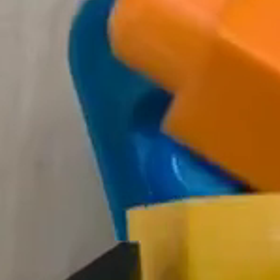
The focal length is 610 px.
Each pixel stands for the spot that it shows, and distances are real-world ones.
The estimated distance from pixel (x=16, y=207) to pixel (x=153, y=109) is 7.6 cm.
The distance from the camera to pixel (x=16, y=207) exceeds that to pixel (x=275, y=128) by 7.8 cm.
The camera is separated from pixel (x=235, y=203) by 9.6 cm.
